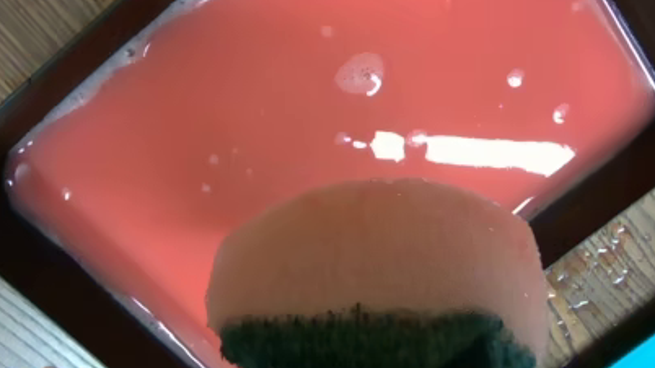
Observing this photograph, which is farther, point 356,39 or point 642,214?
point 642,214

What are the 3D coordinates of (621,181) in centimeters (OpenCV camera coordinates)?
(13.0, -0.1, 22.3)

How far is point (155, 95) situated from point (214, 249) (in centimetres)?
7.3

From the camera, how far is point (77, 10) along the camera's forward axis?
0.755 ft

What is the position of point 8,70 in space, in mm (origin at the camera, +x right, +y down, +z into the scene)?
(-135, -48, 236)

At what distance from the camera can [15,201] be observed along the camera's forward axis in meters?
0.239

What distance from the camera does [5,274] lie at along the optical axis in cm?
21.4

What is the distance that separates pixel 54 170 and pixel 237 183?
3.05 inches

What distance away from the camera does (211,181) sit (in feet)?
0.791

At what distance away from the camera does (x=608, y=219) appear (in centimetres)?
21.2

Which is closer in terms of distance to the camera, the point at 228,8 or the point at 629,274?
the point at 228,8

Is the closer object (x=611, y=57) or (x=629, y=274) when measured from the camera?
(x=611, y=57)

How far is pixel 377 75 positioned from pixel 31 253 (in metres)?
0.164

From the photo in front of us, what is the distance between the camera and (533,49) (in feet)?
0.749

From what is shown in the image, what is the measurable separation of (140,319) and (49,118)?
0.325ft

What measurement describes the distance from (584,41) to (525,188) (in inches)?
2.78

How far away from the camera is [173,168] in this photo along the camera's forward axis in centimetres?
23.9

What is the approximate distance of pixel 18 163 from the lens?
236 mm

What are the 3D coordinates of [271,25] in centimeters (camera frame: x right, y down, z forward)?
(-2.3, -6.6, 22.5)

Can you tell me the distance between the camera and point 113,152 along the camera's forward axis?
236 mm

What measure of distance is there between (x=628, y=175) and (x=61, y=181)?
0.817 feet
